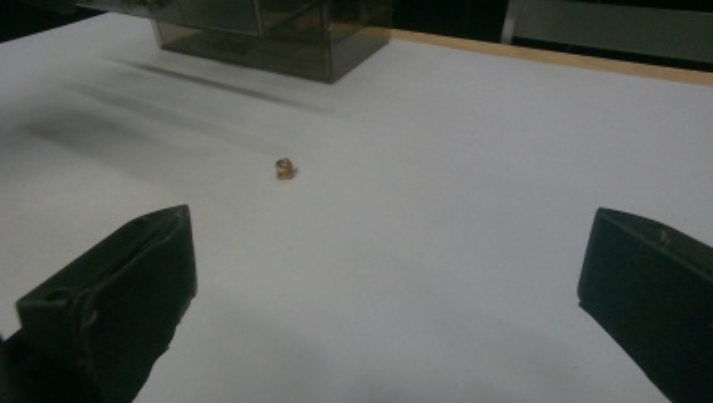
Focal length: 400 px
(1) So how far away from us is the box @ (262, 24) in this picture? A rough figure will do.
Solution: 11 in.
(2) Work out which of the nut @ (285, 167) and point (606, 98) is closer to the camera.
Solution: The nut @ (285, 167).
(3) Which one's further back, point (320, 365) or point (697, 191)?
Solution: Point (697, 191).
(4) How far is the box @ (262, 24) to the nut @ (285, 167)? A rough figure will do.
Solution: 4 in.
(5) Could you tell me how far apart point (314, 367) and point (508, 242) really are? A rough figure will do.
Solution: 5 in.
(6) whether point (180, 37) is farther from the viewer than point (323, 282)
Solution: Yes.
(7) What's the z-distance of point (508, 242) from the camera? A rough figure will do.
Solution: 8 in.
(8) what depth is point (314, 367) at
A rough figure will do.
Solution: 6 in.
